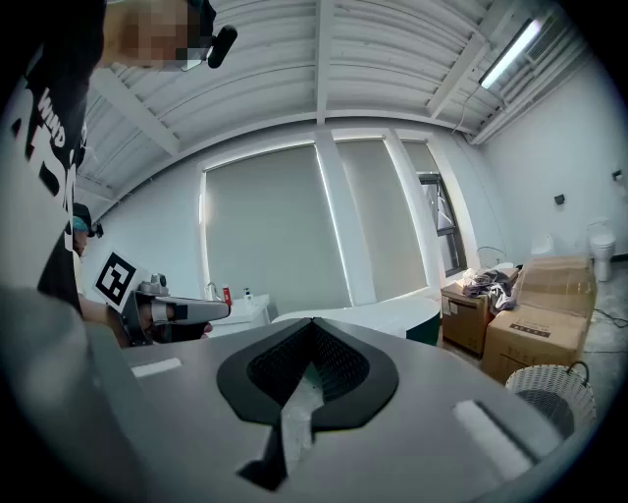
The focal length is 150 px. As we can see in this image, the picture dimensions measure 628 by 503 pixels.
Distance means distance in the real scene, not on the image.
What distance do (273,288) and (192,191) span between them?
1.548 metres

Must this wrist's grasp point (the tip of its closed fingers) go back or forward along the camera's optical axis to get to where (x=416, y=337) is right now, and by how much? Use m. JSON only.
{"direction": "forward", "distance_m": 0.627}

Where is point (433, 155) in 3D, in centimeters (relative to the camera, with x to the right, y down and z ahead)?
(183.5, -143.6, 171.8)

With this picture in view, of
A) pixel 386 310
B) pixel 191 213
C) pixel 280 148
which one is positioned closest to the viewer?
pixel 386 310

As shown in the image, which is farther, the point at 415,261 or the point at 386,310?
the point at 415,261

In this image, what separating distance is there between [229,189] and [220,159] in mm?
463

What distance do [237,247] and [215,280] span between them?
485 mm

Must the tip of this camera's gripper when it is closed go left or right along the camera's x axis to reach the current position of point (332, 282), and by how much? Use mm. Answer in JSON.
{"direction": "right", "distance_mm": 185}

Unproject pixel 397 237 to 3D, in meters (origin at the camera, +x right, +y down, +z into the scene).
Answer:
(0.956, -0.125, 1.582)

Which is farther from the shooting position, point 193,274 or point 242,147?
point 242,147

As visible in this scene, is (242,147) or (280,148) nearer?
(242,147)

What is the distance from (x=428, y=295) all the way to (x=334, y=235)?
123.1cm

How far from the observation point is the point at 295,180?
5.373 ft

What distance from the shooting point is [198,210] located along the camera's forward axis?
4.952ft

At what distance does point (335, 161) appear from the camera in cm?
153.9

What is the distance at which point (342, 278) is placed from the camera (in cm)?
152.7

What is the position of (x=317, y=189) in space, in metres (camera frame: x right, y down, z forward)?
(0.026, -0.675, 1.628)

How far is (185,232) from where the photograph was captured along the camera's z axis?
1392 mm

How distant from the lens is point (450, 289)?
101.2cm

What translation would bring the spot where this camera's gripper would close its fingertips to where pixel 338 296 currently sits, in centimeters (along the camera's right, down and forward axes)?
(24.7, 45.4, 140.0)

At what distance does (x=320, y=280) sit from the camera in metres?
1.522

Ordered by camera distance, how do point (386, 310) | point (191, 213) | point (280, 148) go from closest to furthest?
point (386, 310) → point (191, 213) → point (280, 148)

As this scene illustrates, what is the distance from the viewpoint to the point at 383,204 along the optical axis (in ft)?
5.310

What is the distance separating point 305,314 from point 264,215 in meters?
1.129

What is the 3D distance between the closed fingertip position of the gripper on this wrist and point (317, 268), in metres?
1.438

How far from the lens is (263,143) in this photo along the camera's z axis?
154.9 cm

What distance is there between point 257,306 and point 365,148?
2188mm
